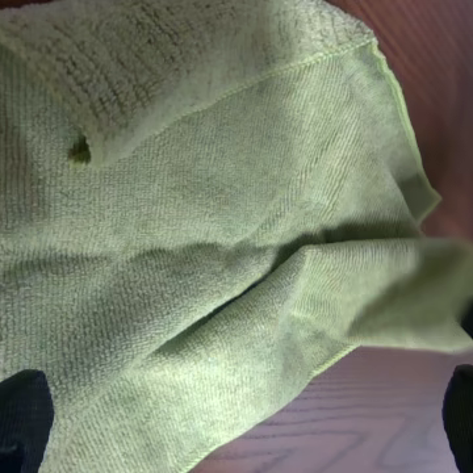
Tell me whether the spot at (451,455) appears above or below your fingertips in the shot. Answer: below
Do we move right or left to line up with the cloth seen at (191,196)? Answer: left
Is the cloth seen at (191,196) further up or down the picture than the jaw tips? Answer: up
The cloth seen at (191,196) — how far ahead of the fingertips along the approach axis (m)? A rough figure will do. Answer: 0.10
